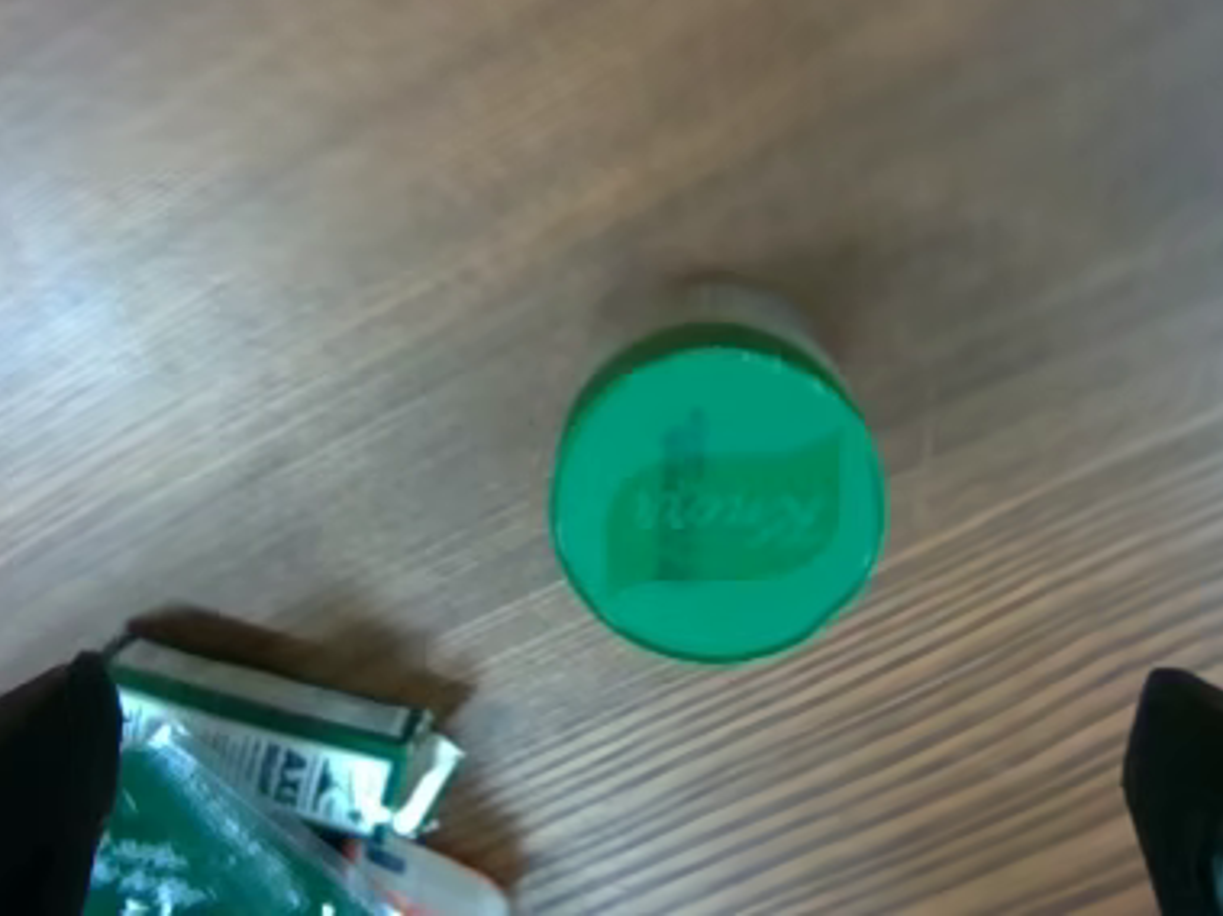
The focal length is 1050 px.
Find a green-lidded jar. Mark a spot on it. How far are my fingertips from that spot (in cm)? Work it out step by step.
Where the fingertips would meet: at (620, 715), depth ≈ 9.5 cm
Green-lidded jar: at (721, 495), depth ≈ 19.7 cm
Ahead = object depth − fingertip depth = 19.7 − 9.5 = 10.2 cm
Right of the fingertips ≈ 1.9 cm
Down from the fingertips ≈ -0.4 cm
Total distance = √(ahead² + right² + down²) = √(10.2² + 1.9² + (-0.4)²) = 10.4 cm
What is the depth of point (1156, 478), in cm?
28.3
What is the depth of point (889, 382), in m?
0.281
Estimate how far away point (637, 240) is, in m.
0.277
